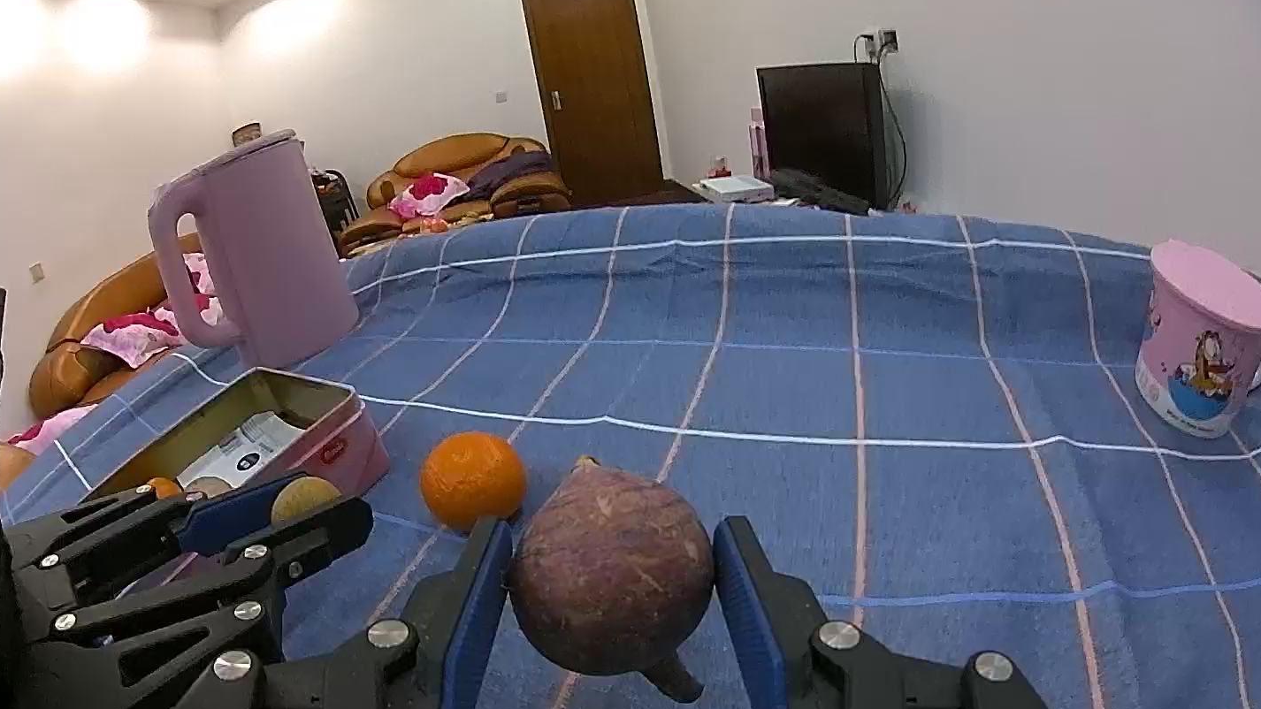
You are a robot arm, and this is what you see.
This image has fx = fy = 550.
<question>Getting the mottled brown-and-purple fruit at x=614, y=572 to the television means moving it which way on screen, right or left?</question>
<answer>right</answer>
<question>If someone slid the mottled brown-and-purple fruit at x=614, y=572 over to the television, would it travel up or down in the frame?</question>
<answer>up</answer>
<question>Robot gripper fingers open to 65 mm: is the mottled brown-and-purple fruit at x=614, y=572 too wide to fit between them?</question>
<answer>No.</answer>
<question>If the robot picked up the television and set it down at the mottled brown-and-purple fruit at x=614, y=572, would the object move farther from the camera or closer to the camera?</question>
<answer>closer</answer>
